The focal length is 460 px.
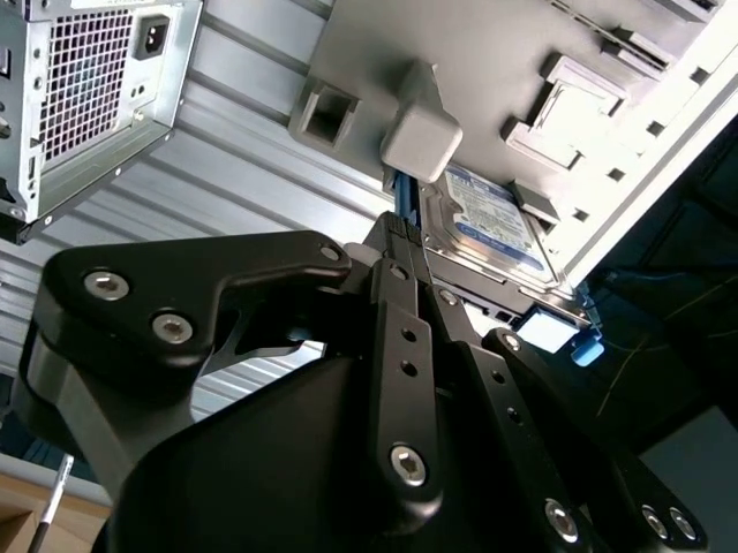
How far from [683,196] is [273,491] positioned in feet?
4.582

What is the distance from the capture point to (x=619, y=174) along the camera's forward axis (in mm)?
350

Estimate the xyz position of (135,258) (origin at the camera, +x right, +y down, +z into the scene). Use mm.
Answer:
(-41, -3, 81)

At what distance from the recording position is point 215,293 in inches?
3.26

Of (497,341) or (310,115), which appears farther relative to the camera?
(310,115)

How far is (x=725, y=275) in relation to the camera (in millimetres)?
1287

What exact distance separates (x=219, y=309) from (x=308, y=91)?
10.79 inches

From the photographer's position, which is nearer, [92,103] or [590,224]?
[92,103]

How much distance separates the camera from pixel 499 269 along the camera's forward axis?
231 mm

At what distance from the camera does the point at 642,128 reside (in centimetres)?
32.9

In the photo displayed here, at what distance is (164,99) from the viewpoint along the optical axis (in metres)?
0.326

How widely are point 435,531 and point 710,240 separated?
1485 millimetres

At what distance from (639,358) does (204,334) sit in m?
1.696

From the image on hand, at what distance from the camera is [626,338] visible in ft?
4.693

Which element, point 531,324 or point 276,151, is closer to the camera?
point 531,324

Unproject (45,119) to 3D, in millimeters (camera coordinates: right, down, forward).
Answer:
(-151, -73, 212)

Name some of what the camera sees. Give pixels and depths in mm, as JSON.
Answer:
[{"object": "bright grey fixture", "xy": [381, 59], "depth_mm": 309}]

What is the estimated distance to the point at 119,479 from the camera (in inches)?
2.49
